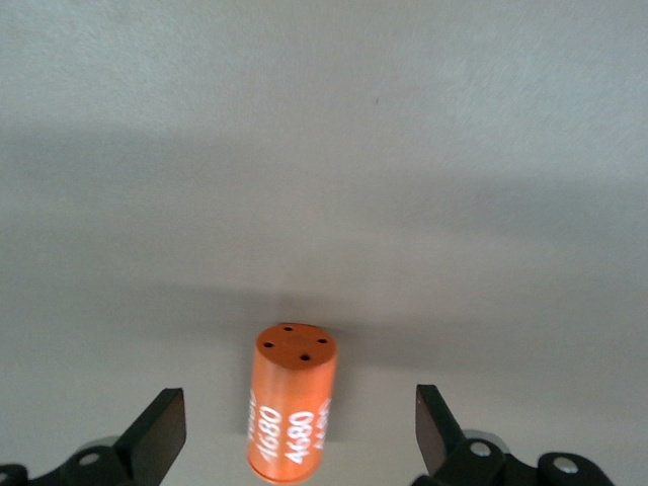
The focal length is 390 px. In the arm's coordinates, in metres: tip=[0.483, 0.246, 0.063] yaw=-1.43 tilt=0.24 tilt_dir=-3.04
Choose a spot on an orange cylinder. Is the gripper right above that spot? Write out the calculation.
Orange cylinder: at (296, 354)
Going straight down, the gripper lands at: (310, 313)
Offset right in the picture ≈ -0.007 m
Offset up in the picture ≈ -0.009 m
Picture right, in the arm's axes = (cos(yaw), sin(yaw)) = (cos(-1.43), sin(-1.43)) = (0.140, -0.990)
Picture up, in the arm's axes = (-sin(yaw), cos(yaw)) = (0.990, 0.140)
Move = offset right * picture right + offset up * picture up = -0.007 * (0.140, -0.990) + (-0.009) * (0.990, 0.140) = (-0.010, 0.006) m
Goal = tip + move = (0.483, 0.246) + (-0.010, 0.006) = (0.473, 0.252) m
Length of the move = sqrt((-0.010)^2 + 0.006^2) = 0.012 m
Lined up (within 0.02 m)? 0.012 < 0.02, so yes
